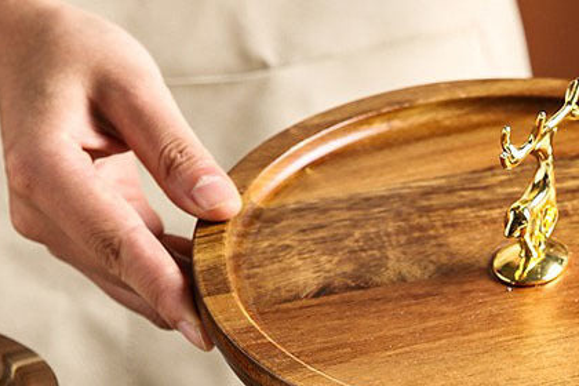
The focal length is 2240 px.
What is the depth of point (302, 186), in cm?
81.4
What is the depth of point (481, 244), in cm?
77.9
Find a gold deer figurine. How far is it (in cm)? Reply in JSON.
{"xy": [536, 199], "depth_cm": 75.2}
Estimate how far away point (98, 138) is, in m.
0.851
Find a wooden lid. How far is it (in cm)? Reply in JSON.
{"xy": [487, 350], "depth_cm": 72.0}
